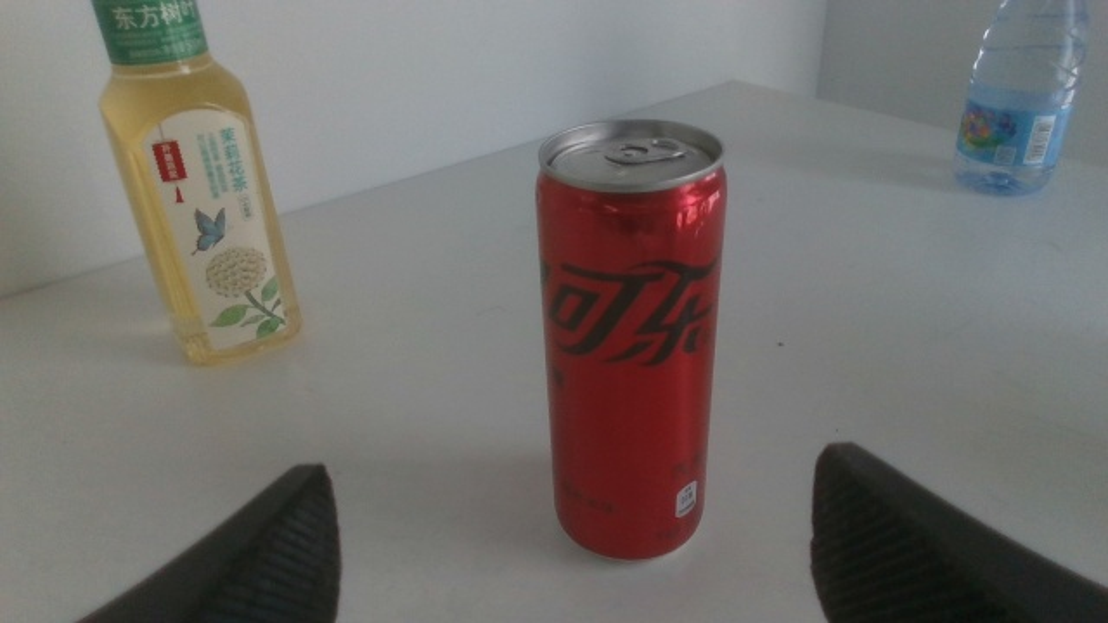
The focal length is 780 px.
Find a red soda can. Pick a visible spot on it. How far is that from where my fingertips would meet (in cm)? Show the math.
Where the fingertips would meet: at (580, 516), depth: about 11.9 cm
Red soda can: at (632, 179), depth: about 21.3 cm
Ahead = object depth - fingertip depth = 21.3 - 11.9 = 9.4 cm
Right of the fingertips: about 1.7 cm
Down from the fingertips: about -6.7 cm
Straight-line distance = sqrt(ahead^2 + right^2 + down^2) = sqrt(9.4^2 + 1.7^2 + (-6.7)^2) = 11.7 cm
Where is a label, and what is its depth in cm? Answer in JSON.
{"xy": [201, 156], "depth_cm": 35.2}
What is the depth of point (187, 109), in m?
0.341
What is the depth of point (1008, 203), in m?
0.540
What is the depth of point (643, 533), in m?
0.274
